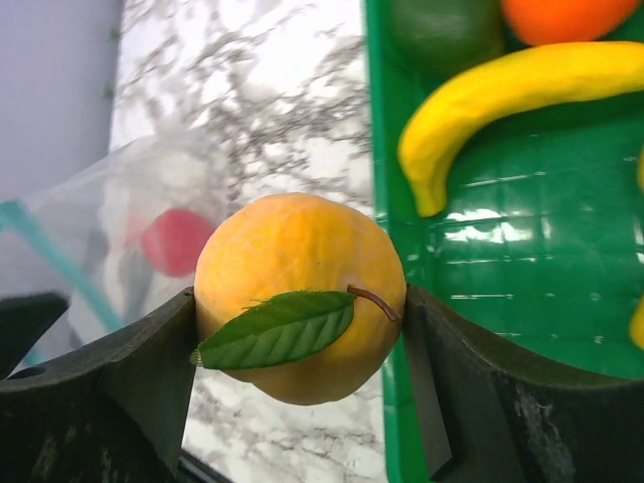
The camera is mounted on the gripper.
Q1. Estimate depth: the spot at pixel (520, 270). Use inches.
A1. Around 10.7 inches.

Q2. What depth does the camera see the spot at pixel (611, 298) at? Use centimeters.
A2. Approximately 24.0 centimeters.

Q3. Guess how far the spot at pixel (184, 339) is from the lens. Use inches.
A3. About 4.5 inches from the camera.

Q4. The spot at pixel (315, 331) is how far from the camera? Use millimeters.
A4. I'd say 104 millimeters.

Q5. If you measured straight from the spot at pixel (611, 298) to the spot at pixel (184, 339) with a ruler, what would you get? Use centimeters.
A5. Looks like 25.1 centimeters.

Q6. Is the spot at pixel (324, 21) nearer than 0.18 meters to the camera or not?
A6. No.

